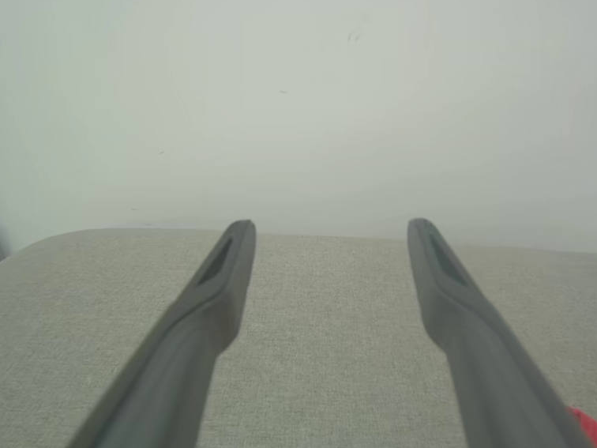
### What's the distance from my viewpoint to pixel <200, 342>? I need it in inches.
2.9

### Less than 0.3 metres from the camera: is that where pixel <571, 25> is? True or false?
false

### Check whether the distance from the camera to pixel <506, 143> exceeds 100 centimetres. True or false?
false

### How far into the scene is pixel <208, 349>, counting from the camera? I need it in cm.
7.7

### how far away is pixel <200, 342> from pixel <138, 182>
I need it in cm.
71.1

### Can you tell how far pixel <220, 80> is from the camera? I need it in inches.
24.9

